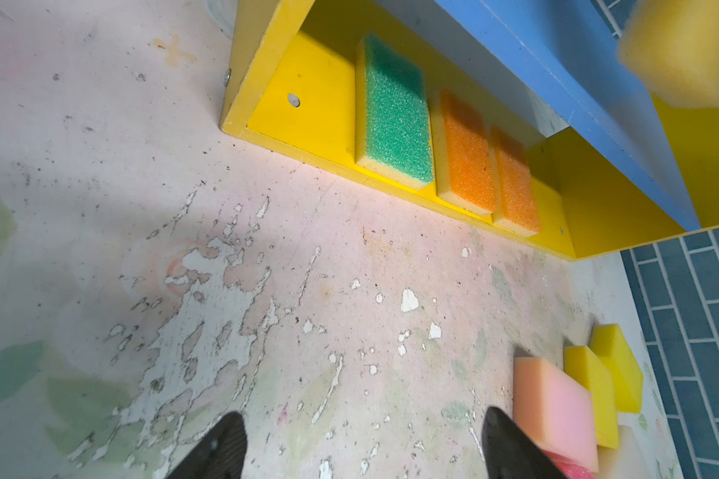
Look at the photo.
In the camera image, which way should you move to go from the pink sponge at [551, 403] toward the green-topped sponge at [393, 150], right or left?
Left.
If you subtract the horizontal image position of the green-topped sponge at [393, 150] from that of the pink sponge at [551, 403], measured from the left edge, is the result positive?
Yes.
